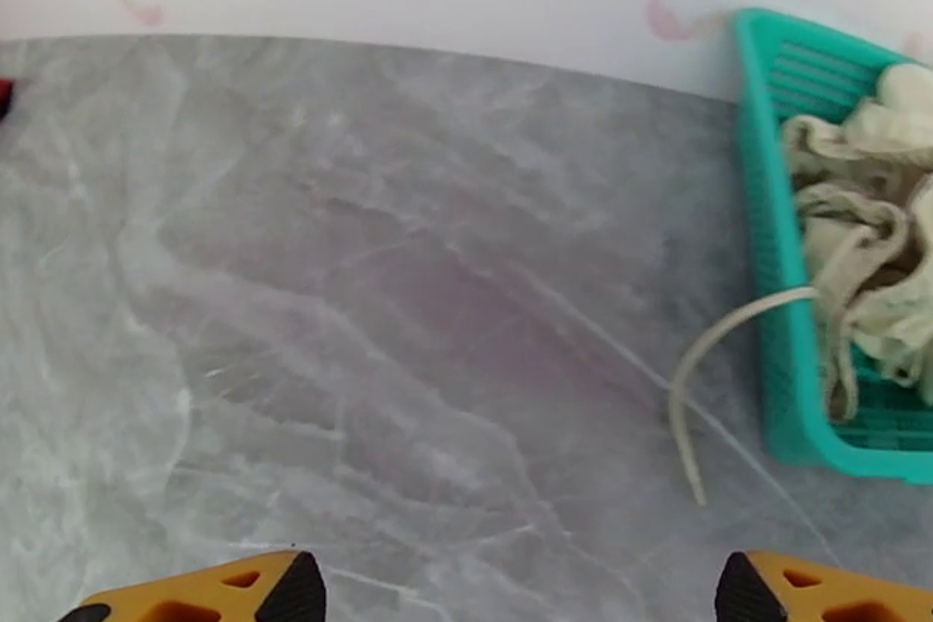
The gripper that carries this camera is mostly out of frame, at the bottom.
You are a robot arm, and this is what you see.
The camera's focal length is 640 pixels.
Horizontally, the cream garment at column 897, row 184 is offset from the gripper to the right.
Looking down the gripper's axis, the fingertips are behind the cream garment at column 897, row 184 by 259 millimetres.
